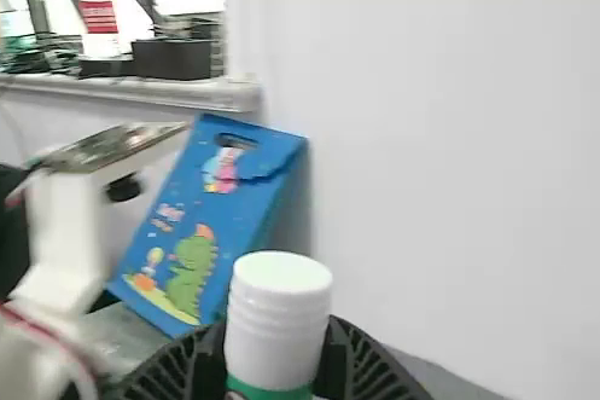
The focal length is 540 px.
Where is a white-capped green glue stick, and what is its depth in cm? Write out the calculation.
Pixel: (266, 386)
Endpoints: (226, 382), (311, 389)
Span in pixels = sqrt((311 - 226)^2 + (389 - 382)^2) = 85 px
Actual span ≈ 1.9 cm
Depth = focal length * actual span / span in pixels = 540 * 1.9 / 85 = 12.1 cm
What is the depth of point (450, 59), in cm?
48.7
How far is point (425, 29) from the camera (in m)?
0.496
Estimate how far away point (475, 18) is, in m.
0.463
